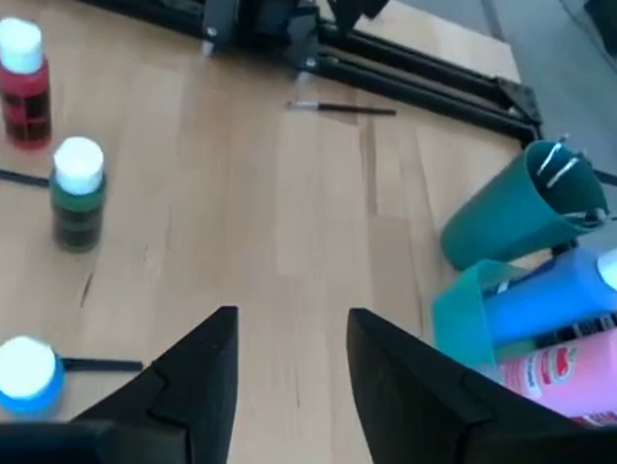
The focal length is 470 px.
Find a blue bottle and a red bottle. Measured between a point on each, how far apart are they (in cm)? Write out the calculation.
Blue bottle: pixel (580, 286), depth ≈ 31.4 cm
Red bottle: pixel (22, 70), depth ≈ 30.0 cm
Offset across the image ≈ 39.4 cm
Depth offset = 31.4 − 30.0 = 1.4 cm
Distance = √(offset across the image² + depth offset²) = √(39.4² + 1.4²) = 39.4 cm
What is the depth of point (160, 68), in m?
0.448
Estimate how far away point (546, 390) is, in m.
0.330
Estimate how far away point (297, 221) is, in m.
0.425
